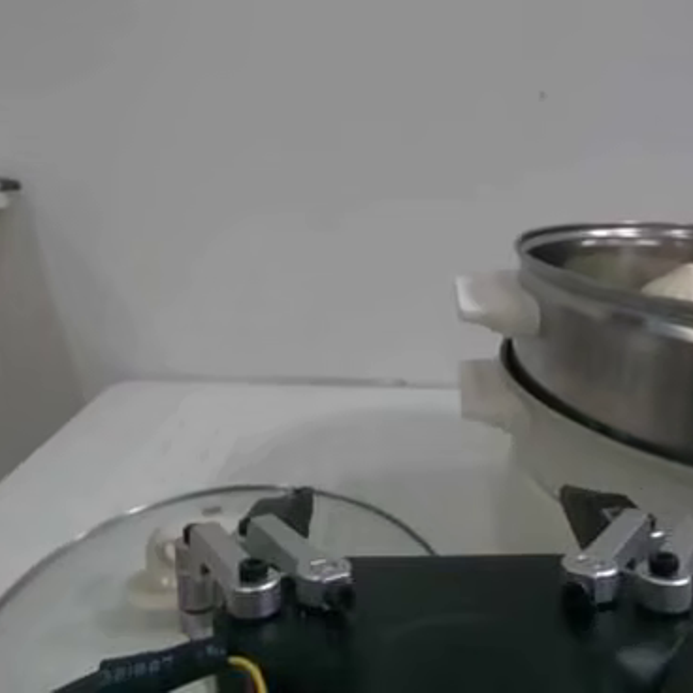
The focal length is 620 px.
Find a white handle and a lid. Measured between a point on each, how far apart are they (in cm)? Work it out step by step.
White handle: at (496, 304), depth: about 34.8 cm
Lid: at (72, 616), depth: about 37.5 cm
Offset across the image: about 31.7 cm
Depth offset = 37.5 - 34.8 = 2.7 cm
Total distance = sqrt(offset across the image^2 + depth offset^2) = sqrt(31.7^2 + 2.7^2) = 31.8 cm
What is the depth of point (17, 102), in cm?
62.6
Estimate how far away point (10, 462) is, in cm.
76.0
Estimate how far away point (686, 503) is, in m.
0.289
